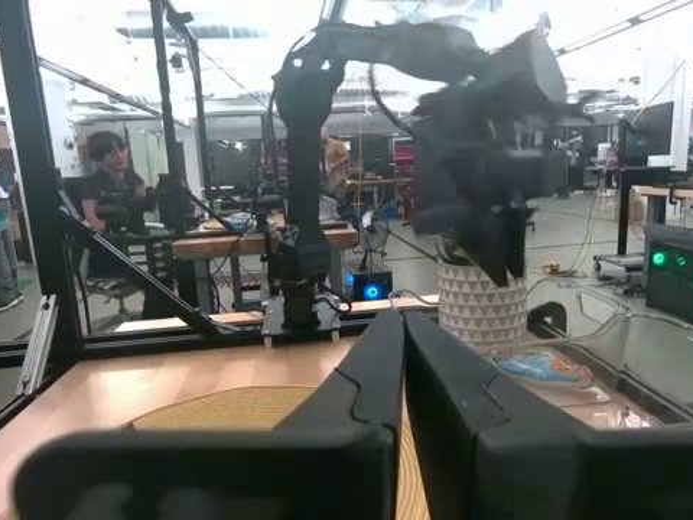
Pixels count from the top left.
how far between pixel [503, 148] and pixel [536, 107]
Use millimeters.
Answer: 48 millimeters
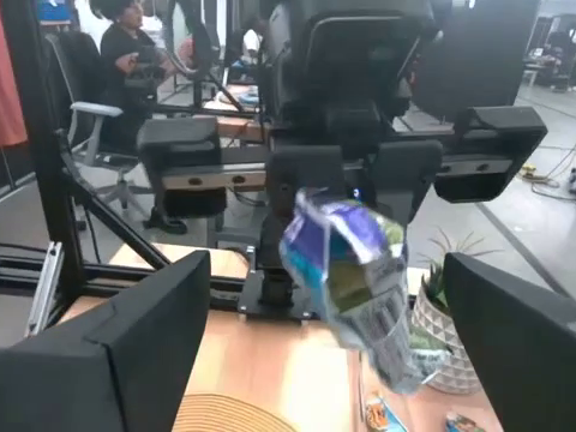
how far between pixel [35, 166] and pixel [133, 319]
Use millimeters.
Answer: 636 millimeters
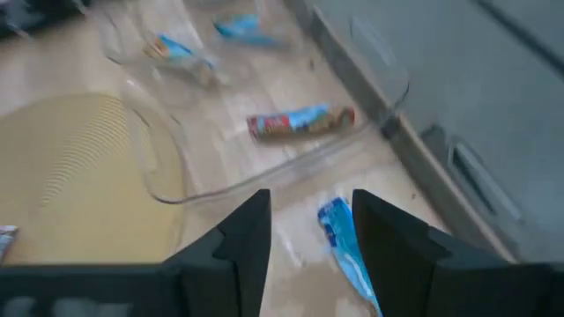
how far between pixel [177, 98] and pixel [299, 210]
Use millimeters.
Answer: 237 millimeters
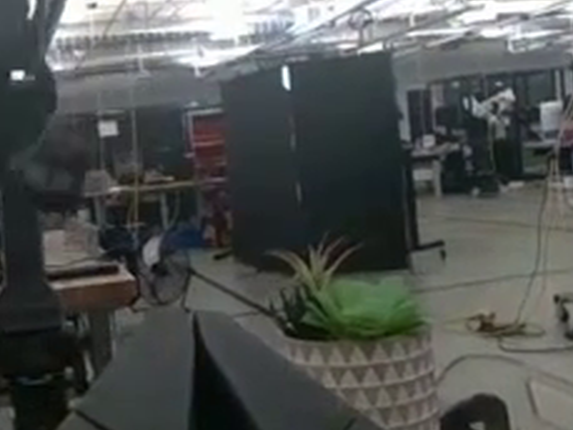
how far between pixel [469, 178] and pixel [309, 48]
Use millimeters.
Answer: 1413 millimeters
